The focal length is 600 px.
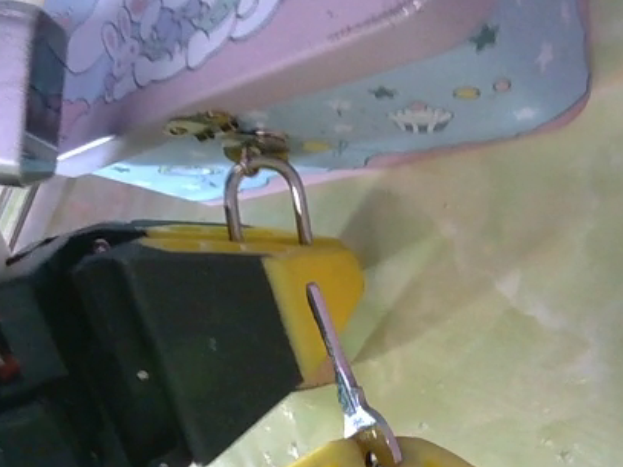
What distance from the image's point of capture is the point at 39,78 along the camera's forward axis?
0.472ft

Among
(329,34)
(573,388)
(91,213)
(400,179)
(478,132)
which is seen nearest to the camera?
(329,34)

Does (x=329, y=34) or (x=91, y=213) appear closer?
(x=329, y=34)

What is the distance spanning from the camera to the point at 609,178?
149mm

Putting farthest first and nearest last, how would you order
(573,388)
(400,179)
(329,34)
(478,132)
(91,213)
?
(91,213), (400,179), (478,132), (573,388), (329,34)

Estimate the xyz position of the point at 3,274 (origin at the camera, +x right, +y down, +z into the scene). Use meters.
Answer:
(-0.074, 0.010, 0.150)

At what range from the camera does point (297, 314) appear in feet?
0.520

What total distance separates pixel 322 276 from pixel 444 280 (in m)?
0.039

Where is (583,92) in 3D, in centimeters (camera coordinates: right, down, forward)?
(7.5, -3.9, 15.8)

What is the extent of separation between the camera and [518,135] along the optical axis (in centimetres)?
17.0

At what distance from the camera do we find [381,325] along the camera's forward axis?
0.191 meters

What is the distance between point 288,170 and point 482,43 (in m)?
0.078

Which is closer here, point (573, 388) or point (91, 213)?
point (573, 388)

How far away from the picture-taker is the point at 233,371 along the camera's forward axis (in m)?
0.156

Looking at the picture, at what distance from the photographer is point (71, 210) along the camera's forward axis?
0.357 m

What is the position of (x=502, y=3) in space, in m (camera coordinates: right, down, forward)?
(0.041, -0.049, 0.123)

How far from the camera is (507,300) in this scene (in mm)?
163

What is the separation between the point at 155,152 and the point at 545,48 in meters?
0.125

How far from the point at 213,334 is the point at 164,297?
0.015m

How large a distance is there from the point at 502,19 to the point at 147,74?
99 mm

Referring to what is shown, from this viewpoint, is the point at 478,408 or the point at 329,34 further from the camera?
the point at 478,408

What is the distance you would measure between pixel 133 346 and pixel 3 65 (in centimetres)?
7.1

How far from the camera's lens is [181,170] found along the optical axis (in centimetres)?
22.7
